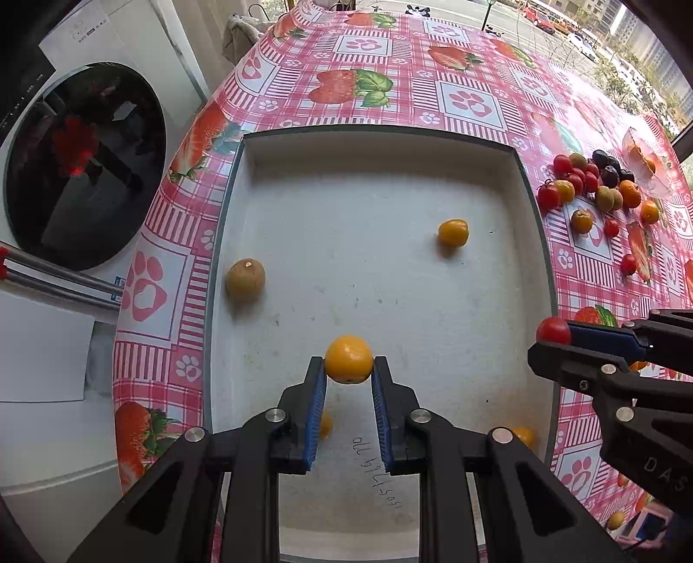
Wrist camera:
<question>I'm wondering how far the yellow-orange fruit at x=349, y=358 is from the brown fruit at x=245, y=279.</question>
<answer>3.2 in.</answer>
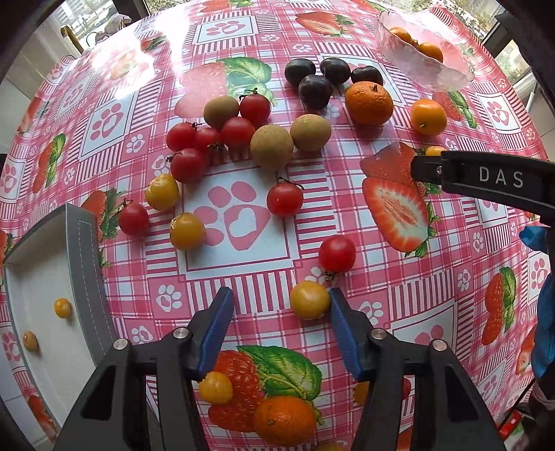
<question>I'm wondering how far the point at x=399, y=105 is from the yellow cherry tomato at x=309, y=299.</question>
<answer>7.4 in.</answer>
